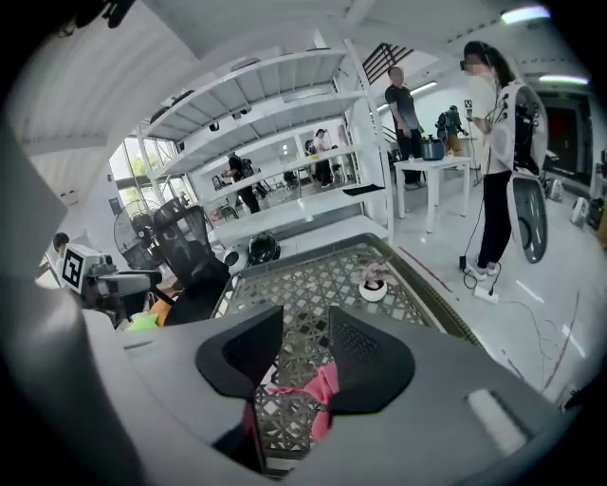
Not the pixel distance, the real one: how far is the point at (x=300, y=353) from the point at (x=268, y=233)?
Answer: 1403 mm.
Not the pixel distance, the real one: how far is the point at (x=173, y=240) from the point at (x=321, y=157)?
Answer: 1358 mm.
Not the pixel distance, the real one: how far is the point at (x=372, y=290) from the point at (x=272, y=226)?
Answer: 1018 mm.
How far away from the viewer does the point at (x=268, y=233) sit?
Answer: 1574 mm.
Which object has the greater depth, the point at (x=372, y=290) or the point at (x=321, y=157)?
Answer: The point at (x=321, y=157).
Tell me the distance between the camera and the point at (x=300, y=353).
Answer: 258 mm.
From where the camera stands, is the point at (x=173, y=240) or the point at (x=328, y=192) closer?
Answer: The point at (x=173, y=240).
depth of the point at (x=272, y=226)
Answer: 1187 mm.
